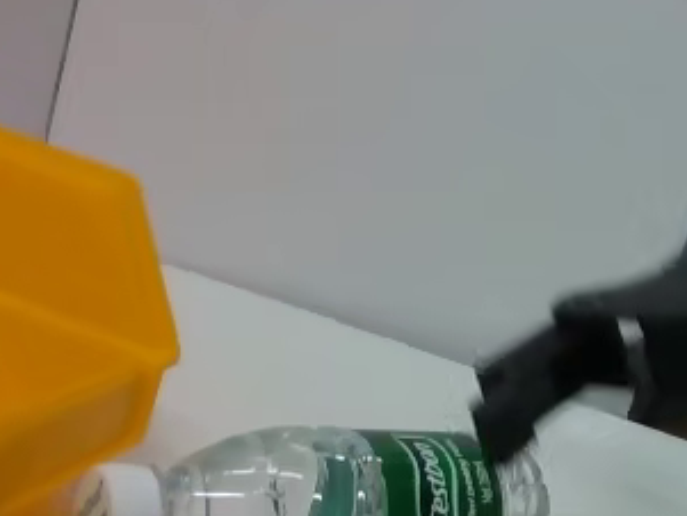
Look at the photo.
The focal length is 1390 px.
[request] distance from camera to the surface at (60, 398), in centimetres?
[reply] 46.5
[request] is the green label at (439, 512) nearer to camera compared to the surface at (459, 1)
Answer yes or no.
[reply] Yes
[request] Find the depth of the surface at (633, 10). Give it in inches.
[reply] 32.3
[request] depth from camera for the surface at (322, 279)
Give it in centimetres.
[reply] 88.7
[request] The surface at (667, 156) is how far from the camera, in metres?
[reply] 0.833
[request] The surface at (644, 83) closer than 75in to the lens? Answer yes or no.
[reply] Yes
